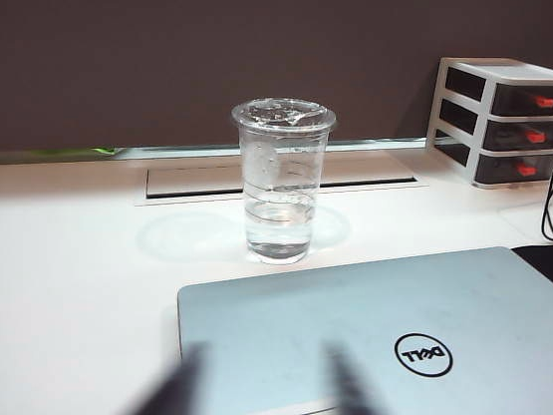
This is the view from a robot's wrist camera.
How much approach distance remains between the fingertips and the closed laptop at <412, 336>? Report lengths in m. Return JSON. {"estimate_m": 0.171}
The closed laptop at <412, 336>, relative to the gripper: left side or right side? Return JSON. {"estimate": "right"}
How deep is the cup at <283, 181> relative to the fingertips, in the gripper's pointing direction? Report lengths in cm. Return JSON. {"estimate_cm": 28.4}
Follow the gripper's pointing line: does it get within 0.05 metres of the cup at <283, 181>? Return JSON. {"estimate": false}
